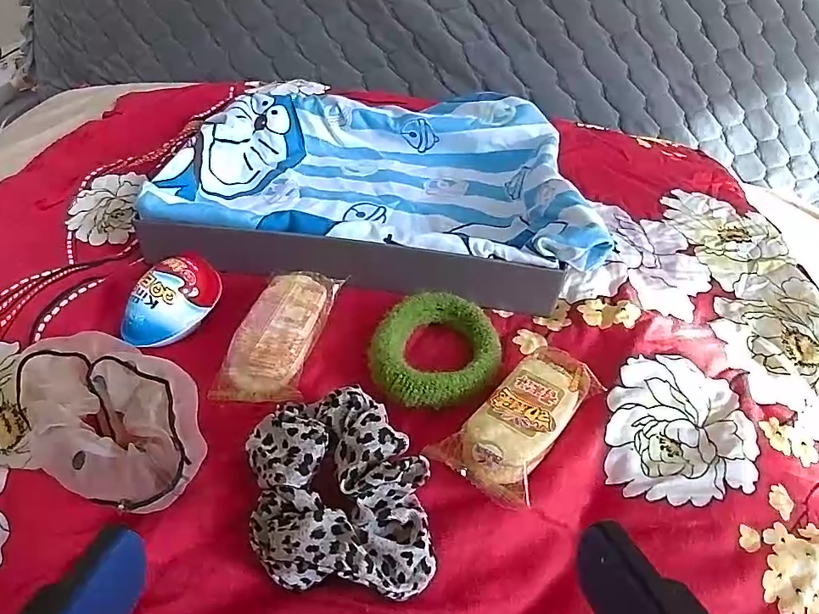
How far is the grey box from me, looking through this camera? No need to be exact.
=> around 32cm
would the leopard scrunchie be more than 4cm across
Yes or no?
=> yes
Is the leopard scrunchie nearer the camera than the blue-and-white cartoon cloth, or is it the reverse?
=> the leopard scrunchie
